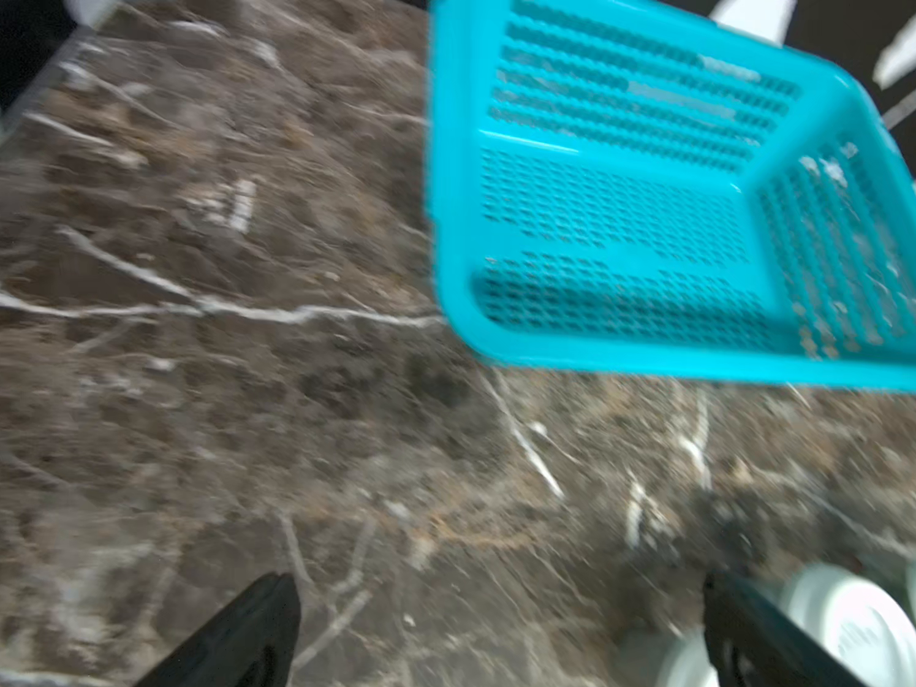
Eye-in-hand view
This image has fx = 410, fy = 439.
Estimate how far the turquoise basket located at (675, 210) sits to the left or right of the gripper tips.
0.162 m right
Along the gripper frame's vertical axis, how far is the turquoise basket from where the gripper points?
0.029 m up
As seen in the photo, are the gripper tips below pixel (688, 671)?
no
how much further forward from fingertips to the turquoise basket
0.333 m
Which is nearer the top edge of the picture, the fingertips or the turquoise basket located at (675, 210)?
the turquoise basket located at (675, 210)
